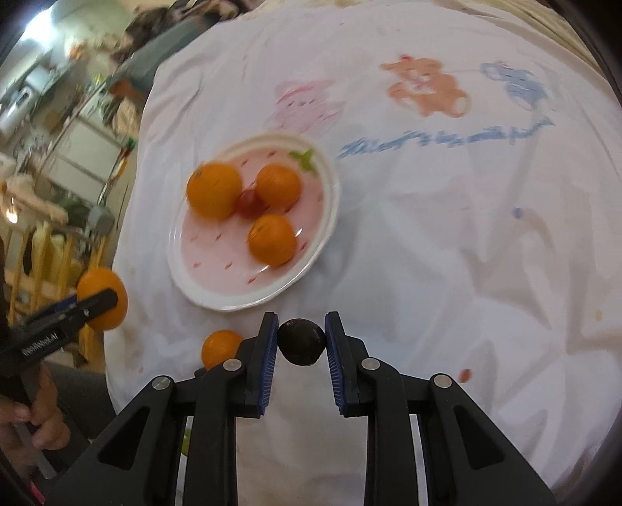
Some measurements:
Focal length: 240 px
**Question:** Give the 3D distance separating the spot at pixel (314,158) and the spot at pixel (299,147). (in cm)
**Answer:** 2.6

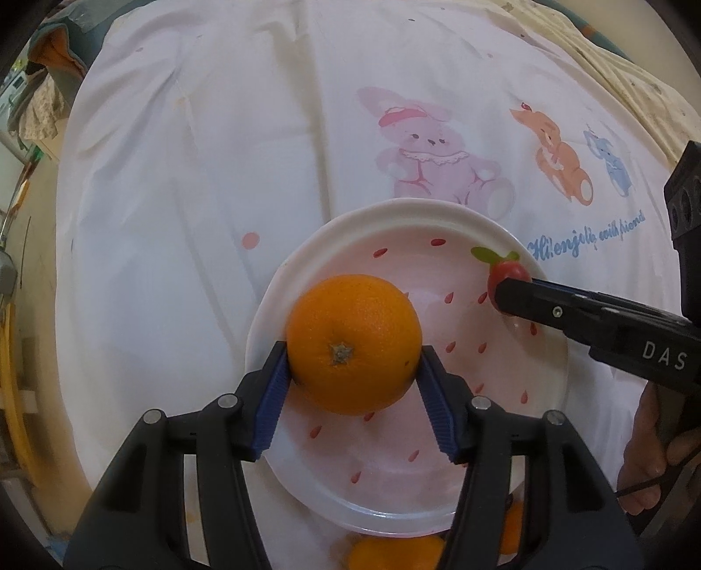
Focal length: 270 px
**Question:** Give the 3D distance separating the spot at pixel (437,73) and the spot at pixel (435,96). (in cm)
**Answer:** 5.3

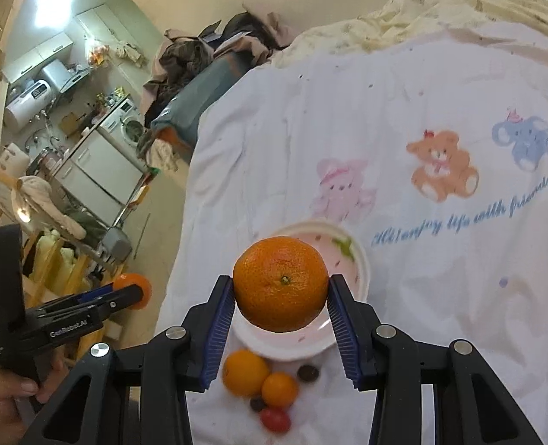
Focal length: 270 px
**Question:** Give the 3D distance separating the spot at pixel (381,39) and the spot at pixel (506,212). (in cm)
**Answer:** 75.5

